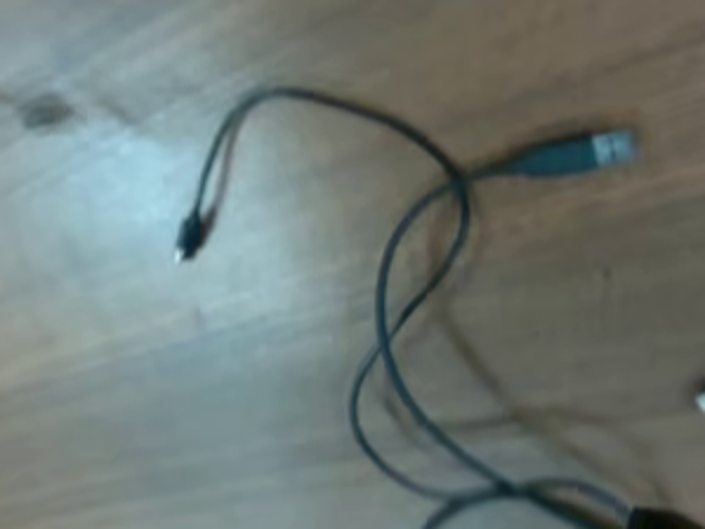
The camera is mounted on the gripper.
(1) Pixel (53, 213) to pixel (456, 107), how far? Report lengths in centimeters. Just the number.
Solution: 22.5
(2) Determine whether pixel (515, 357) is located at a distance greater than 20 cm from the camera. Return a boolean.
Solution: True
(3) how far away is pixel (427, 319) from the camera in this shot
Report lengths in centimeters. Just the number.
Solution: 34.2
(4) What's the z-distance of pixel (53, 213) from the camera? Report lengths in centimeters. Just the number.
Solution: 40.3
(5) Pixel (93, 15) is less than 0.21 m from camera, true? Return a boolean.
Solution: False
